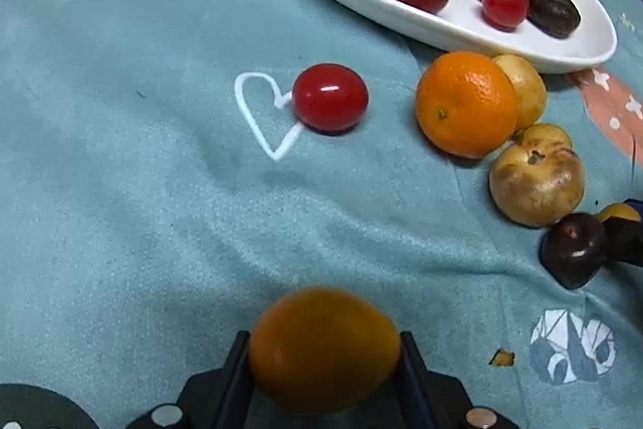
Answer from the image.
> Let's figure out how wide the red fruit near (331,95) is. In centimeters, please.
About 3.0 centimeters across.
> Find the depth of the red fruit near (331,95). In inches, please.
Its depth is about 5.9 inches.
